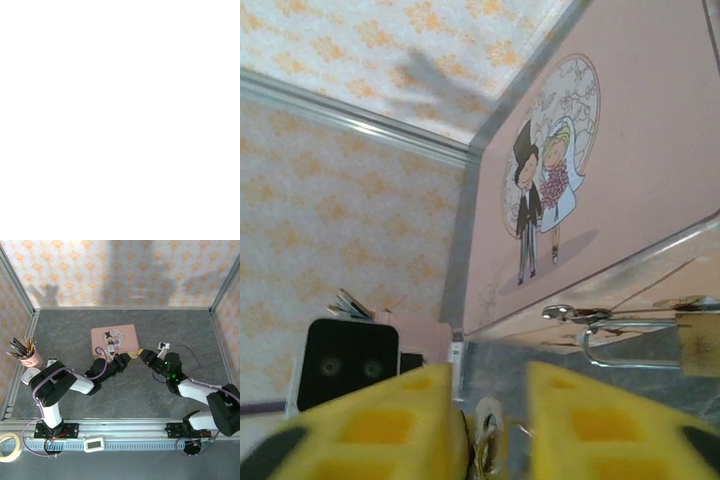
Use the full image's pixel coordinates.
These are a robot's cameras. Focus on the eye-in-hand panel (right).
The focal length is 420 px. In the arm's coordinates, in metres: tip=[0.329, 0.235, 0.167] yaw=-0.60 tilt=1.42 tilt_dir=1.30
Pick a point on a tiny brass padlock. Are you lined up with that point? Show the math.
Tiny brass padlock: pixel (707, 345)
Where the gripper would land if lowered straight down: (713, 422)
Error right in the picture: about -0.039 m
Error up in the picture: about 0.054 m
Picture right, in the arm's axes = (cos(yaw), sin(yaw)) = (cos(-0.60), sin(-0.60)) = (0.825, -0.565)
Picture up, in the arm's axes = (-sin(yaw), cos(yaw)) = (0.565, 0.825)
Move = error right * picture right + error up * picture up = -0.039 * (0.825, -0.565) + 0.054 * (0.565, 0.825) = (-0.002, 0.067) m
Target = tip + move = (0.329, 0.235) + (-0.002, 0.067) = (0.327, 0.302) m
Distance to move = sqrt((-0.002)^2 + 0.067^2) = 0.067 m
Lined up (within 0.02 m)? 0.067 >= 0.02, so no
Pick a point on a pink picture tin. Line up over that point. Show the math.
Pink picture tin: pixel (625, 165)
Where the gripper would land if lowered straight down: (713, 422)
Error right in the picture: about 0.005 m, after correcting for the viewing angle (in raw pixels, the point is left of the landing spot)
Error up in the picture: about 0.103 m
Picture right, in the arm's axes = (cos(yaw), sin(yaw)) = (cos(-0.60), sin(-0.60)) = (0.825, -0.565)
Picture up, in the arm's axes = (-sin(yaw), cos(yaw)) = (0.565, 0.825)
Move = error right * picture right + error up * picture up = 0.005 * (0.825, -0.565) + 0.103 * (0.565, 0.825) = (0.062, 0.082) m
Target = tip + move = (0.329, 0.235) + (0.062, 0.082) = (0.391, 0.317) m
Distance to move = sqrt(0.062^2 + 0.082^2) = 0.103 m
Lined up already (within 0.02 m)? 0.103 >= 0.02, so no
